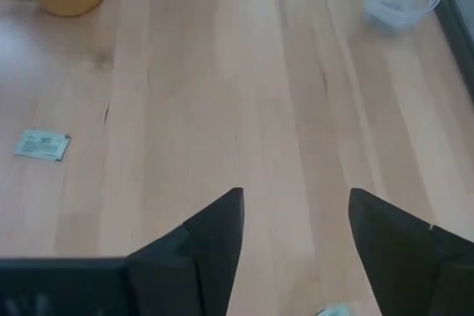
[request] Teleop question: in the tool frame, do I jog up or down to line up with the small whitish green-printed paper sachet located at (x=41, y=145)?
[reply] Move the gripper down.
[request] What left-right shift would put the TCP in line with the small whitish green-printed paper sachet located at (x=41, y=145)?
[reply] Roughly 11.3 inches to the left.
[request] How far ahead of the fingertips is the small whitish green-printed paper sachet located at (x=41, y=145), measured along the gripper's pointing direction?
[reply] That'd be 9.0 inches.
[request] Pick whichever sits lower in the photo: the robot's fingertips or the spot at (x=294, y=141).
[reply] In the photo, the robot's fingertips appear lower than the spot at (x=294, y=141).
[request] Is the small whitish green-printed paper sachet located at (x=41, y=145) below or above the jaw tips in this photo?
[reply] In the photo, the small whitish green-printed paper sachet located at (x=41, y=145) is above the jaw tips.
